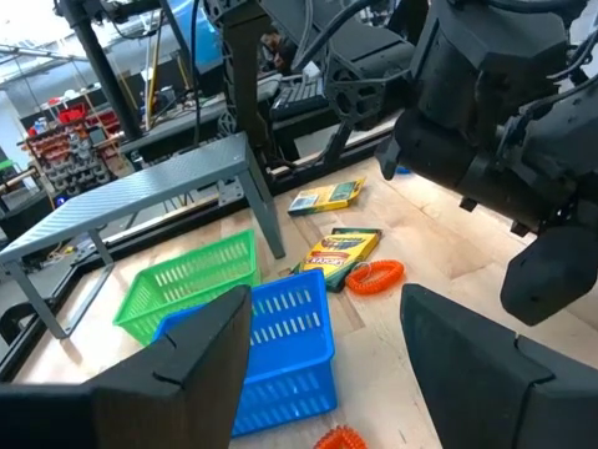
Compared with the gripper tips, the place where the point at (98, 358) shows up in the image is lower.
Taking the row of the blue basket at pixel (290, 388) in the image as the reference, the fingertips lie above it.
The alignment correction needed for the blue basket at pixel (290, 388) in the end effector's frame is 0.5 inches left and 5.2 inches down.
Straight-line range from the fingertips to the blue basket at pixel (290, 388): 7.0 inches.
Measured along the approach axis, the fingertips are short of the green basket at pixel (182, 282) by 13.4 inches.
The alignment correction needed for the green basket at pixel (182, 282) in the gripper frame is 5.7 inches left and 6.8 inches down.
